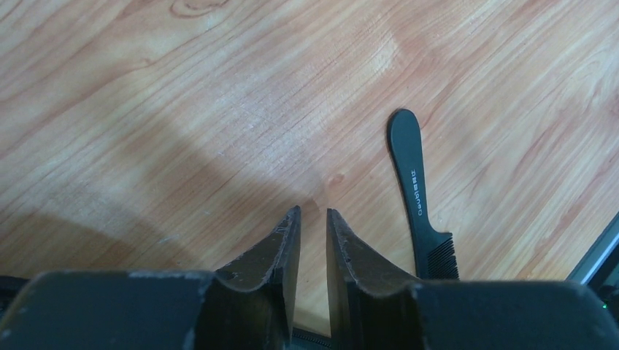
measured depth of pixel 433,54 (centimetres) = 17
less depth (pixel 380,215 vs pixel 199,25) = pixel 199,25
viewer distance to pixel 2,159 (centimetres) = 10
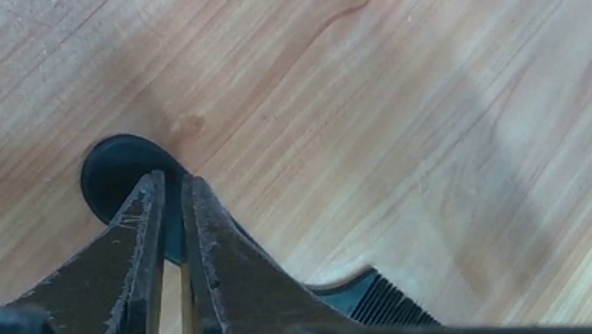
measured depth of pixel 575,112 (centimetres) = 24
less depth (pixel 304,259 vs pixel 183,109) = pixel 183,109
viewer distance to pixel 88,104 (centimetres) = 14
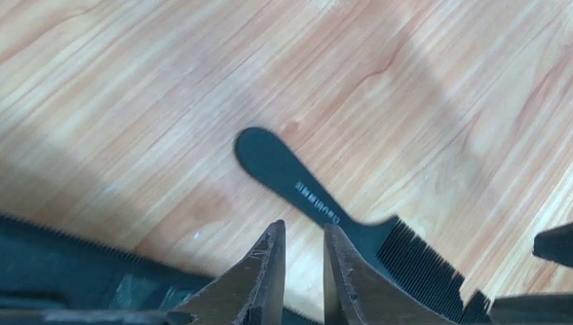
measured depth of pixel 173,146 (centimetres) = 19
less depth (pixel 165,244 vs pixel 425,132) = pixel 165,244
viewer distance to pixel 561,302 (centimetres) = 16
